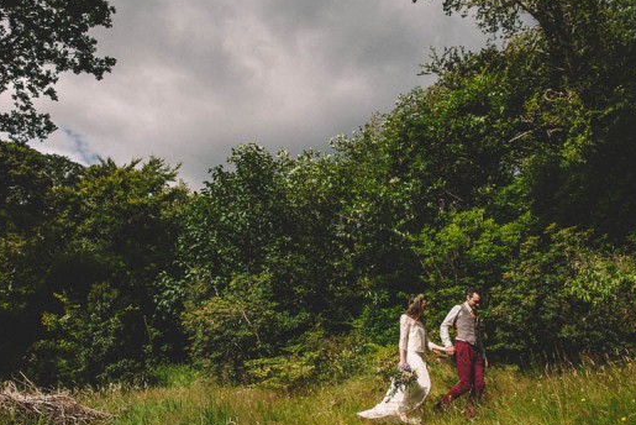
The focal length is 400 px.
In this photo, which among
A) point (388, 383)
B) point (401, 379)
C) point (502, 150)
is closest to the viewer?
point (401, 379)

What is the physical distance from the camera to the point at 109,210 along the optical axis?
17.0 m

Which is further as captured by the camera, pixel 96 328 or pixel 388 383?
pixel 96 328

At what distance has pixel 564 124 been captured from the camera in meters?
12.9

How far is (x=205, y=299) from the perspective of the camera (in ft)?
42.3

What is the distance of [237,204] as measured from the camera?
14091 mm

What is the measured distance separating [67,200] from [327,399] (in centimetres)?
1826

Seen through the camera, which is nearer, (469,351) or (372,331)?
(469,351)

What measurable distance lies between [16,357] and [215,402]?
9.42 meters

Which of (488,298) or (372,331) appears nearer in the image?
(488,298)

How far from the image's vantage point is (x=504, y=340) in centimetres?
771

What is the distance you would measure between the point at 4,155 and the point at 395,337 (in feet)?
41.3

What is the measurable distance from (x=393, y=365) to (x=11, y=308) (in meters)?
12.3

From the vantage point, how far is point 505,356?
8.22 m

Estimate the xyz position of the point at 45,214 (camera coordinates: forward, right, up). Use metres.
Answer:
(19.64, -13.83, -0.10)

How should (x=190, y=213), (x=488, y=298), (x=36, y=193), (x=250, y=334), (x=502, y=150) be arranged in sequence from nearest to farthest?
(x=488, y=298)
(x=250, y=334)
(x=502, y=150)
(x=190, y=213)
(x=36, y=193)

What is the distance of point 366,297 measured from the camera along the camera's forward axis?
1235cm

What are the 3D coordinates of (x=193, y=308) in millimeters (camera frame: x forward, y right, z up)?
(12370, -3949, -3025)

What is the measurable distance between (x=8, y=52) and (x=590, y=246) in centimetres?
1327

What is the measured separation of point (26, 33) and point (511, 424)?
11.2 meters

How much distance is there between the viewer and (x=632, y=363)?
4.94m

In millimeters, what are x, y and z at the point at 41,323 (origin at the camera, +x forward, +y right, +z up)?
(13117, -9371, -3744)

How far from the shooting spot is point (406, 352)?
6.21m
